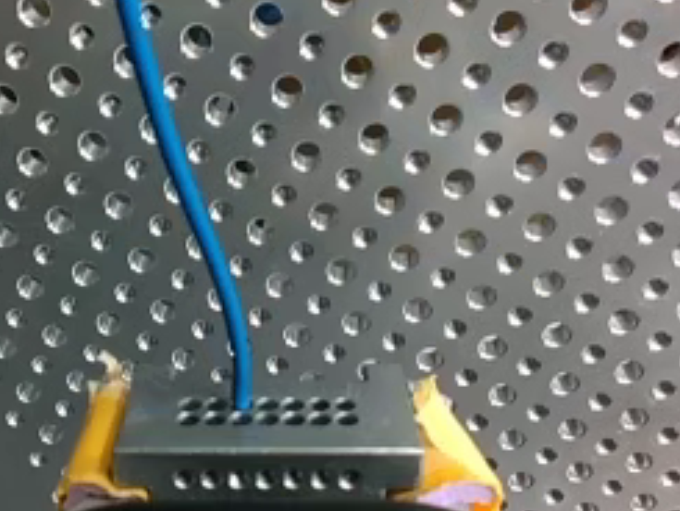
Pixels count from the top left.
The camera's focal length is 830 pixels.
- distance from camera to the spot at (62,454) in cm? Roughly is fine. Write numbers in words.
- Thirty centimetres.
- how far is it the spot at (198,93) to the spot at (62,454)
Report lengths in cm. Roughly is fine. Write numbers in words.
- Fifteen centimetres.
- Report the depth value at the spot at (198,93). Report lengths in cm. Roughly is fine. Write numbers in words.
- Twenty-four centimetres.
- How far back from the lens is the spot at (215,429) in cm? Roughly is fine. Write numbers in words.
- Eleven centimetres.
